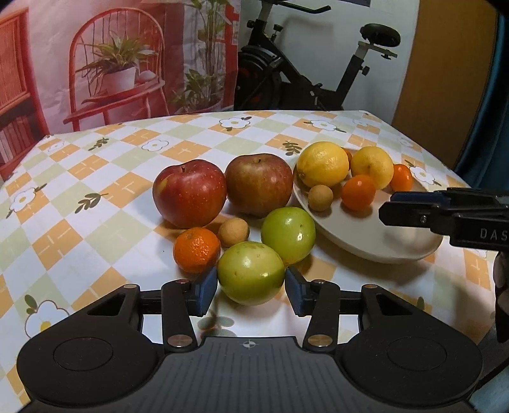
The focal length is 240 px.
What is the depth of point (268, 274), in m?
0.144
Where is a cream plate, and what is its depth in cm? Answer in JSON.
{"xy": [361, 234], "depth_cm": 22.8}
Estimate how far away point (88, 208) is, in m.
0.235
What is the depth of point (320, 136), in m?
0.405
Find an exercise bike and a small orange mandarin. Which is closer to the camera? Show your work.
Exercise bike: at (262, 63), depth ~ 115.0 cm
Small orange mandarin: at (197, 248), depth ~ 17.3 cm
Compare the depths: 17.3 < 115.0
Closer: small orange mandarin
